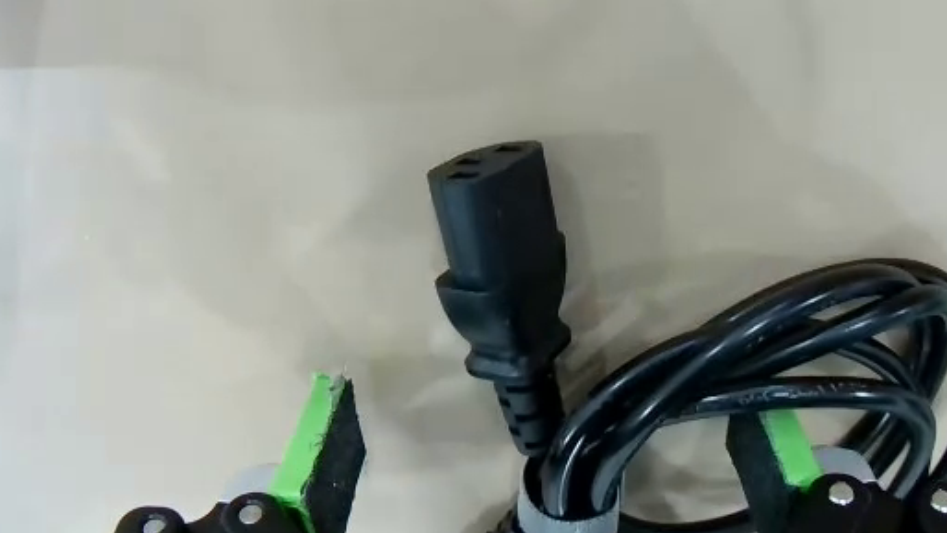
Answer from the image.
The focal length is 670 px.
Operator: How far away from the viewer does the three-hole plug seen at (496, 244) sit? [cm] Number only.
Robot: 11.1
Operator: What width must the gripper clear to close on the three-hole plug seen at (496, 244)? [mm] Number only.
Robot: 23
